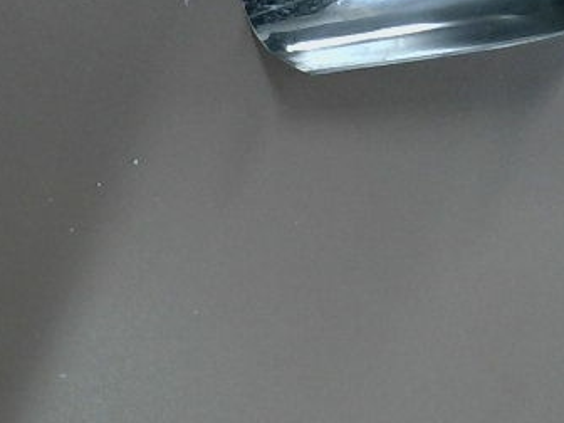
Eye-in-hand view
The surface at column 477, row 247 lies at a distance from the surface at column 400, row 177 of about 4 cm.
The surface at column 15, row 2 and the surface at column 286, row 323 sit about 16 cm from each other.
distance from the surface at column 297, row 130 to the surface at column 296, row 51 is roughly 3 cm
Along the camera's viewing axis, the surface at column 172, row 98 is 29 cm out.
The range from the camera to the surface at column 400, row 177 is 30 cm.
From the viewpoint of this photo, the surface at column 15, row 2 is 28 cm away.
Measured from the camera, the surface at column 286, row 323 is 30 cm away.
